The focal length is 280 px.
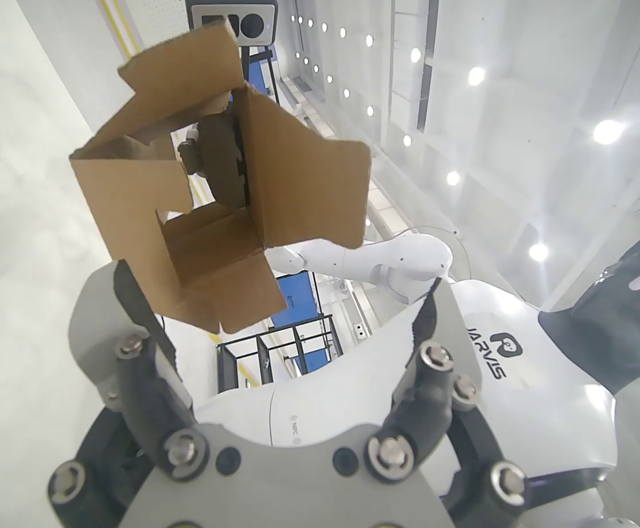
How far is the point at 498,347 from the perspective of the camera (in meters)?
0.336

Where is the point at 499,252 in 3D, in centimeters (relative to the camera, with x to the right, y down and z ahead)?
(268.3, -17.6, 430.2)

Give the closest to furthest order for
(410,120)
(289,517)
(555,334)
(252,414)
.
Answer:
(289,517), (555,334), (252,414), (410,120)

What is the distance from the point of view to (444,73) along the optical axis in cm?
400.4

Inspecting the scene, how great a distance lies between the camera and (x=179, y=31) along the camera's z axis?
2.106 m

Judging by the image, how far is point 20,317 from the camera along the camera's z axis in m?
0.243

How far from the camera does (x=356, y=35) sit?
5236 millimetres

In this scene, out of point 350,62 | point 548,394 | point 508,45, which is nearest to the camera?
point 548,394

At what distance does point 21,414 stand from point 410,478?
14.27 inches

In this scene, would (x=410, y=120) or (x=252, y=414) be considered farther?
(x=410, y=120)

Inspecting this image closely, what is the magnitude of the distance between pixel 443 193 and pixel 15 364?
536.6cm

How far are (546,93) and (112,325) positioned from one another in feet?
14.048

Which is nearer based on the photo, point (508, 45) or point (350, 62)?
point (508, 45)

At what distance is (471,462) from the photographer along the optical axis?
71mm

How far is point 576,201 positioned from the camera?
316.2cm

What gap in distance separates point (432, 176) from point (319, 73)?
3.996m

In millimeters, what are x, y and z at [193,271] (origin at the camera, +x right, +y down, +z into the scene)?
(-71, 4, 148)

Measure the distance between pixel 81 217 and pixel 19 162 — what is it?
110 millimetres

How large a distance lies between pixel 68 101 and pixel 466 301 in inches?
27.67

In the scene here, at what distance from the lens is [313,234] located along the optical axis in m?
0.121

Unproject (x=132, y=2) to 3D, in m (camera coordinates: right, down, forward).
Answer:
(-1.468, -2.085, 1.888)

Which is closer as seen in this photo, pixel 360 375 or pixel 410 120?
pixel 360 375

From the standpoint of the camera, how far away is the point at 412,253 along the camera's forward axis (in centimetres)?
52.3
